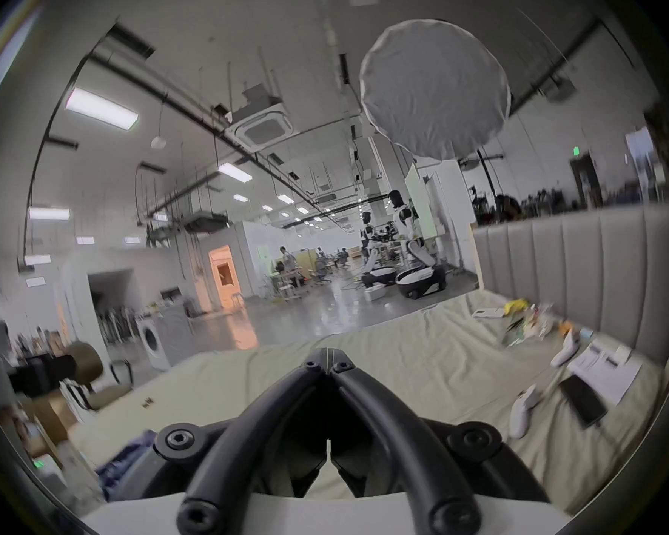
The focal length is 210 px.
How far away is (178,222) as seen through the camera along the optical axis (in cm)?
610.9

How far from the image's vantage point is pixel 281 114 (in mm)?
2769

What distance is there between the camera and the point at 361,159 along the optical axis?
7203 millimetres

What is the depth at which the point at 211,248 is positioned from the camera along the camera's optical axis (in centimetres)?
723.1

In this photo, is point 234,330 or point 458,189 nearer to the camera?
point 458,189

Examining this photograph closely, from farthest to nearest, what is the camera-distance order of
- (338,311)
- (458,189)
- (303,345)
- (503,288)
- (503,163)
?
(503,163), (338,311), (458,189), (303,345), (503,288)

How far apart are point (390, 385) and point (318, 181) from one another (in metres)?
8.331

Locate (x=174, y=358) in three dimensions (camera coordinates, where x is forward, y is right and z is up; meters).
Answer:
(2.097, -2.047, -1.210)

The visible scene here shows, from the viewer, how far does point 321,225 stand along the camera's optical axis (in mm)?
7741

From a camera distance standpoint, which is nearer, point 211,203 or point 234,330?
point 234,330

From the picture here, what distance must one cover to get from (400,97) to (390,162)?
5.496 m

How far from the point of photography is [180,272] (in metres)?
6.880

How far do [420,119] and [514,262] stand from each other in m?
0.887

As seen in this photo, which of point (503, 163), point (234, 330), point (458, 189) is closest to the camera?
point (458, 189)

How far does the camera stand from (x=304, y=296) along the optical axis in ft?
19.223

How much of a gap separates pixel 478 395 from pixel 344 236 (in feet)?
24.163

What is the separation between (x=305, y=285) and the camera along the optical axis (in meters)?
6.881

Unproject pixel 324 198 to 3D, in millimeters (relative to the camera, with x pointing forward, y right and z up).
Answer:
(7934, -391, 2643)

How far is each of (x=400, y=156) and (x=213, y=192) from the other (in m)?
6.906

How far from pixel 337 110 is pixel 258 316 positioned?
6.251 m

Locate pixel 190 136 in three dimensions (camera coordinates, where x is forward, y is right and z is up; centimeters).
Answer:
(427.3, -398.0, 358.9)

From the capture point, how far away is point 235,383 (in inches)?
31.27
